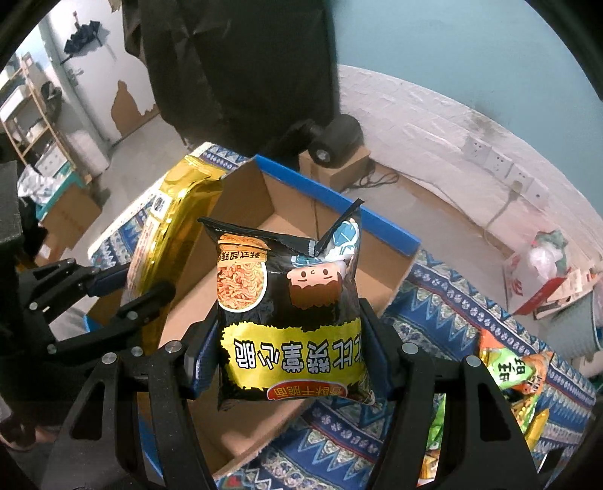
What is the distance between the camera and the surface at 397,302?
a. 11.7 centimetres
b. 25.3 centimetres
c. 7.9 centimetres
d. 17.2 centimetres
b. 25.3 centimetres
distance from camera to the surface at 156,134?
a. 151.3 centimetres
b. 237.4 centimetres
a. 151.3 centimetres
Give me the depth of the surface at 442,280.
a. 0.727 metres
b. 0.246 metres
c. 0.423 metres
b. 0.246 metres
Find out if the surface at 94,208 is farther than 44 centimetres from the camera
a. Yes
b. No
a. Yes
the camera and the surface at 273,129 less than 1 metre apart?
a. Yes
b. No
a. Yes
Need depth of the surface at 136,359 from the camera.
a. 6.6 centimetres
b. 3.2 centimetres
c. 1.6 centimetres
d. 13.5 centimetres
a. 6.6 centimetres
